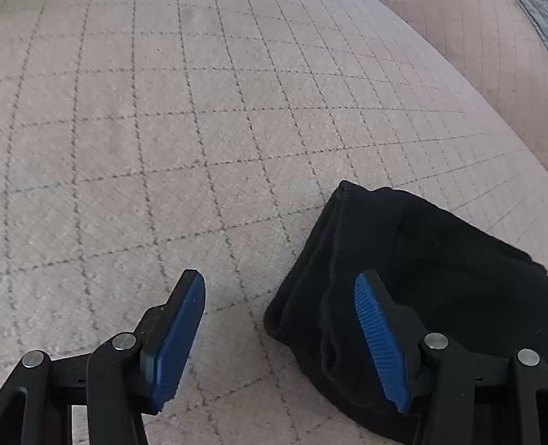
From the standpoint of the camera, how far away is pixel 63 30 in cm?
15.1

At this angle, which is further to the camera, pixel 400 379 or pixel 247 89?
pixel 247 89

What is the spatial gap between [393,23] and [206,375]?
0.48m

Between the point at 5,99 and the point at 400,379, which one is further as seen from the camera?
the point at 5,99

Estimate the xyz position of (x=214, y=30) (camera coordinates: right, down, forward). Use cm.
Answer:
(-4.5, -14.1, 21.2)

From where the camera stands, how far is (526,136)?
1.676ft

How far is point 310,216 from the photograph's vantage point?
0.609 ft

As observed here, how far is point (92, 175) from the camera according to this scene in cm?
13.5

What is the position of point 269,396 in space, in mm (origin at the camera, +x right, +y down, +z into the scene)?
(-2, 78, 133)

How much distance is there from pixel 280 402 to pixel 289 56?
23.9cm

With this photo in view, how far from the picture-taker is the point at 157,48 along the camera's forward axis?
18.1 centimetres

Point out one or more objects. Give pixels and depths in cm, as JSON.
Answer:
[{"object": "pale quilted bed cover", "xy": [121, 88], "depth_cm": 15.9}]

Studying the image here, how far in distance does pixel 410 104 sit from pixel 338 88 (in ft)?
0.33

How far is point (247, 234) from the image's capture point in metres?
0.16

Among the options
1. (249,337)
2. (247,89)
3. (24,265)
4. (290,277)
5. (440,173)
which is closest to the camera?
(24,265)

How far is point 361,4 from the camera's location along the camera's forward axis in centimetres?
36.9

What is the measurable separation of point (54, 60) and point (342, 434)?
0.26 metres

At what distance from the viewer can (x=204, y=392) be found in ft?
0.40
